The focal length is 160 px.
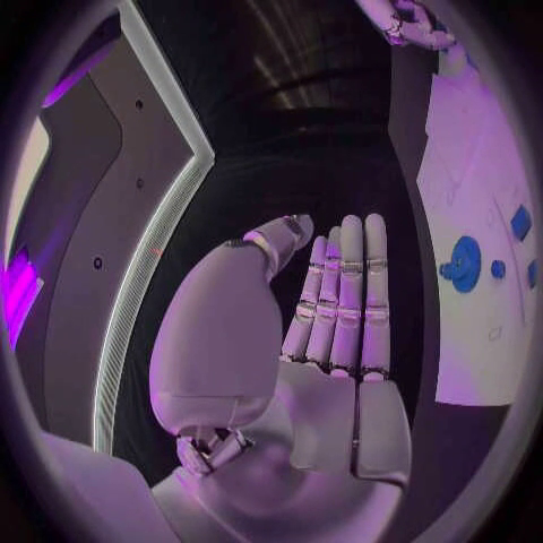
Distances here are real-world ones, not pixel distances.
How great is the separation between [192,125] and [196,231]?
1137mm

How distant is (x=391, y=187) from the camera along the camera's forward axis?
0.674m

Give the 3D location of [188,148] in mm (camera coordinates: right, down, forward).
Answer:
(-950, -1101, 1338)

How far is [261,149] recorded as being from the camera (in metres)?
1.258

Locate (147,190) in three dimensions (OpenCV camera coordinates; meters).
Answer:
(-1.190, -0.617, 1.074)

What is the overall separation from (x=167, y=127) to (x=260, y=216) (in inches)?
54.24

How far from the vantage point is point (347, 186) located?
31.24 inches

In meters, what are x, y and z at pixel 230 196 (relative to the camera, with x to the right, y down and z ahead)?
(-0.348, -0.488, 1.143)

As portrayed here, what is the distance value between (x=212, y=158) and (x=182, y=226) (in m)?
0.839

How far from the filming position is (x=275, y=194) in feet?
3.161

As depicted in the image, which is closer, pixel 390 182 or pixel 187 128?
pixel 390 182

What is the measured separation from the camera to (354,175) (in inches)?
31.57

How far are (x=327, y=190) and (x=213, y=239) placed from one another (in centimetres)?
79.2

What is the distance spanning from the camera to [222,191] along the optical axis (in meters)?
1.212

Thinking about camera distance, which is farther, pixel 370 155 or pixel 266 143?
pixel 266 143

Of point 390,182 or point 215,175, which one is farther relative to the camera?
point 215,175

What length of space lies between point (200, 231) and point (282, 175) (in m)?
0.706

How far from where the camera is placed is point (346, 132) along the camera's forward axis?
940 mm

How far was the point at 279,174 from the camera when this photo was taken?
3.370ft

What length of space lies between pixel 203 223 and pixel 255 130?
891mm

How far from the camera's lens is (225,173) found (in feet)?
4.354
